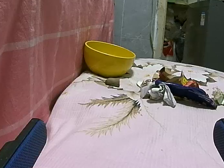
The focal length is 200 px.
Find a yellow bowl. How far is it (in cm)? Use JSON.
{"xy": [108, 58], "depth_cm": 46.0}
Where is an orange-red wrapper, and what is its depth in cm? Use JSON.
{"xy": [191, 83], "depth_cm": 35.4}
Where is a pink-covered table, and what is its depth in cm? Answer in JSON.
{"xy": [127, 152], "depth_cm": 21.9}
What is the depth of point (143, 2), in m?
0.91
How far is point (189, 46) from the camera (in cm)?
160.7
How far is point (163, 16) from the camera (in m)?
0.92
